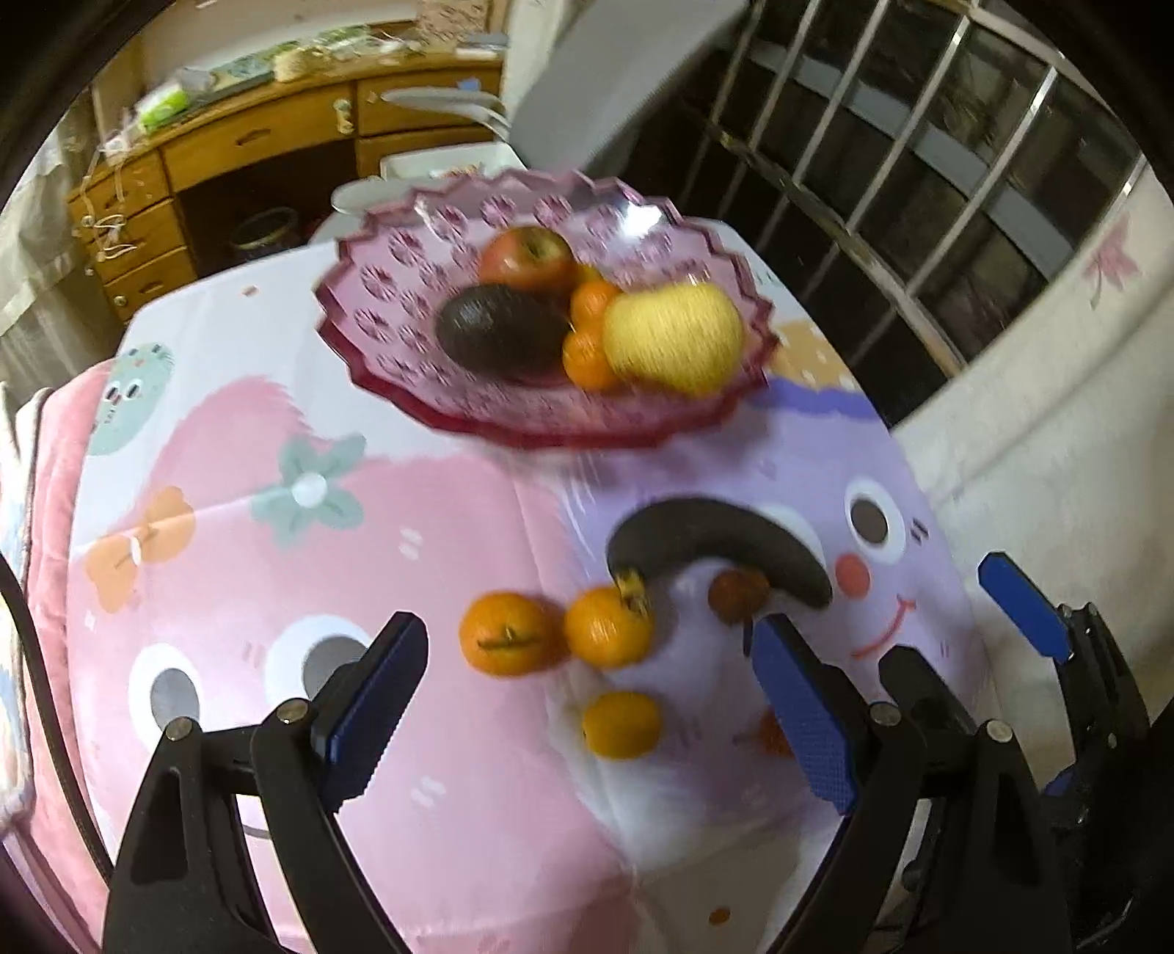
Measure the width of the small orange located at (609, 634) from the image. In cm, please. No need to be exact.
I'd say 4 centimeters.
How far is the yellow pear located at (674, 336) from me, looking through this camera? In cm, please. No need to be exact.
The yellow pear located at (674, 336) sits about 19 centimeters away.
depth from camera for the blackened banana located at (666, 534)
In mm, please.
That's 211 millimeters.
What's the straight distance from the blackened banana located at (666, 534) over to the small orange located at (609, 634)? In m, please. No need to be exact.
roughly 0.06 meters
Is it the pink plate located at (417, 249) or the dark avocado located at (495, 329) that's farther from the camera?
The pink plate, it's more distant.
